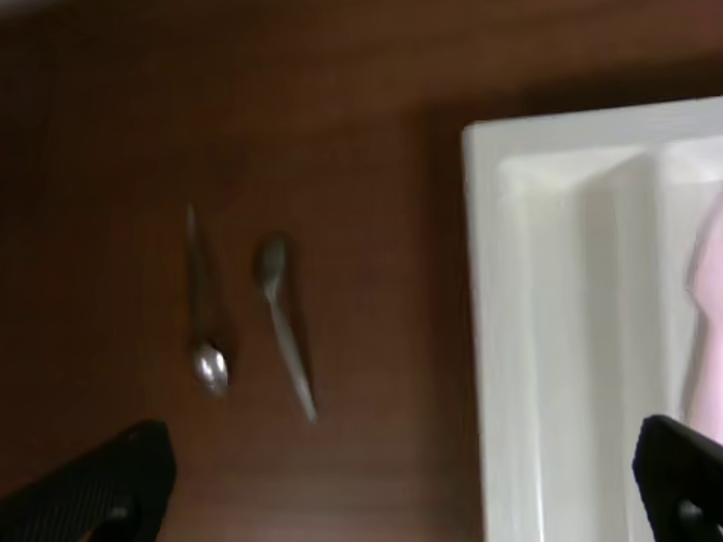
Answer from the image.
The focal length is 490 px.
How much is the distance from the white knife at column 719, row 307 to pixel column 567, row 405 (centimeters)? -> approx. 10.2 centimeters
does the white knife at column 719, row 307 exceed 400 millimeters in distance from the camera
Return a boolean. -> false
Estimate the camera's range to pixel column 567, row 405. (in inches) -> approx. 11.2 inches
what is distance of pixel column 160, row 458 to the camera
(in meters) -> approx. 0.095 meters
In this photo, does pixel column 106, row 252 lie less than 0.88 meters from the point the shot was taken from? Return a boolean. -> true
